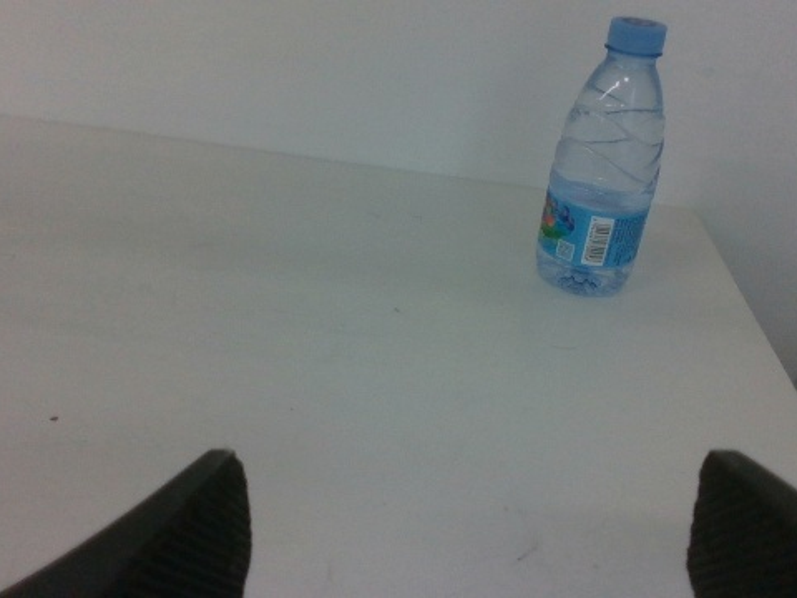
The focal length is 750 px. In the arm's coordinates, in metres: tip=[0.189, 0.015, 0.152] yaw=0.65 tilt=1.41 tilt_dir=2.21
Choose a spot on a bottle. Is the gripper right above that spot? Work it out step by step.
Bottle: at (608, 155)
Spot straight below the gripper: below the image
Offset right in the image ≈ 0.098 m
Offset up in the image ≈ 0.341 m
Image right, in the arm's axes = (cos(yaw), sin(yaw)) = (cos(0.65), sin(0.65)) = (0.796, 0.605)
Image up, in the arm's axes = (-sin(yaw), cos(yaw)) = (-0.605, 0.796)
Move = offset right * image right + offset up * image up = 0.098 * (0.796, 0.605) + 0.341 * (-0.605, 0.796) = (-0.128, 0.331) m
New position = tip + move = (0.189, 0.015) + (-0.128, 0.331) = (0.061, 0.346) m
Length of the move = sqrt((-0.128)^2 + 0.331^2) = 0.355 m
Lined up (within 0.02 m)? 0.355 >= 0.02, so no
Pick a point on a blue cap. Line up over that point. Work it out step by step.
Blue cap: at (638, 34)
Spot straight below the gripper: below the image
Offset right in the image ≈ 0.102 m
Offset up in the image ≈ 0.351 m
Image right, in the arm's axes = (cos(yaw), sin(yaw)) = (cos(0.65), sin(0.65)) = (0.796, 0.605)
Image up, in the arm's axes = (-sin(yaw), cos(yaw)) = (-0.605, 0.796)
Move = offset right * image right + offset up * image up = 0.102 * (0.796, 0.605) + 0.351 * (-0.605, 0.796) = (-0.131, 0.341) m
New position = tip + move = (0.189, 0.015) + (-0.131, 0.341) = (0.058, 0.356) m
Length of the move = sqrt((-0.131)^2 + 0.341^2) = 0.365 m
Lined up already (within 0.02 m)? 0.365 >= 0.02, so no
